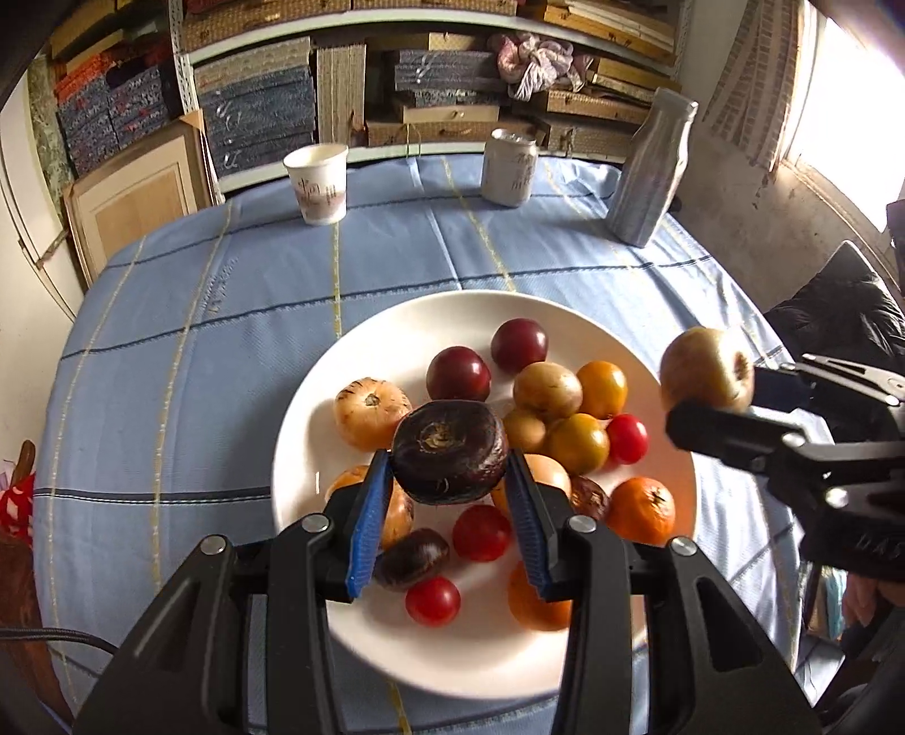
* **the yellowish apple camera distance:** 0.094m
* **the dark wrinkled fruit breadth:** 0.039m
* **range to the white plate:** 0.195m
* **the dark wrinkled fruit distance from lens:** 0.107m
